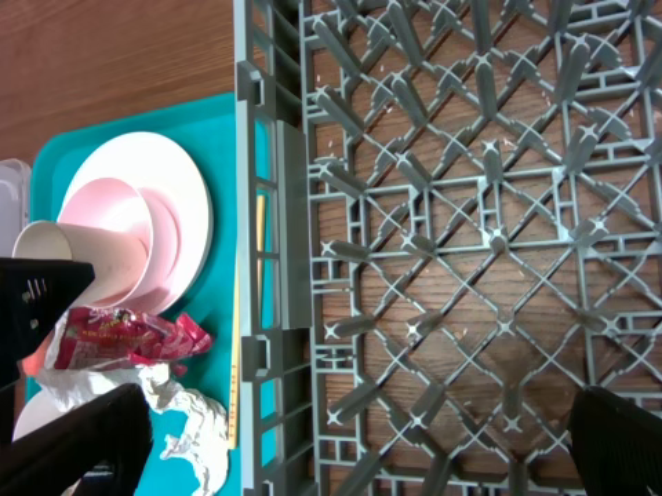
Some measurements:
How do the spot at [566, 455] and the spot at [328, 83] compare, which is closer to the camera? Tell me briefly. The spot at [566, 455] is the nearer one.
If you measured from the camera, how much farther would the spot at [189, 26] be than the spot at [512, 183]? Tell me briefly. Roughly 15 centimetres farther from the camera.
In terms of distance to the camera, which is greater: the spot at [231, 317] or the spot at [579, 280]? Tell me briefly. The spot at [231, 317].
